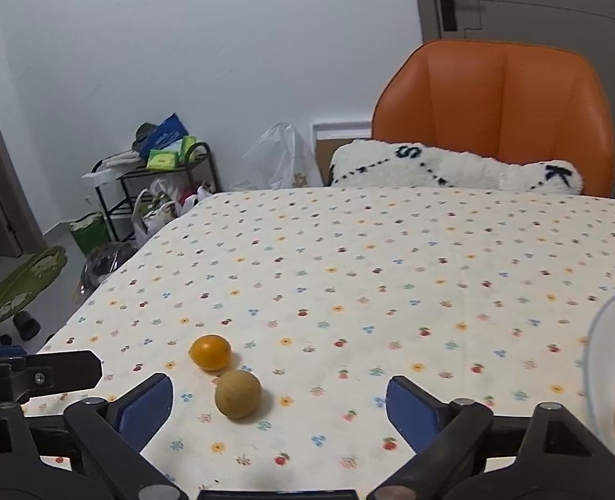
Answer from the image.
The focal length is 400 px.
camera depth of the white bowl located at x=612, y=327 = 18.0 cm
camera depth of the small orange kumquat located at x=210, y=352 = 23.9 cm
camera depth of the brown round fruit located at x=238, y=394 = 20.5 cm
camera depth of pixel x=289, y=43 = 150.3 cm
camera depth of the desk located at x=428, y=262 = 31.7 cm
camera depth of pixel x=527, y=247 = 31.6 cm
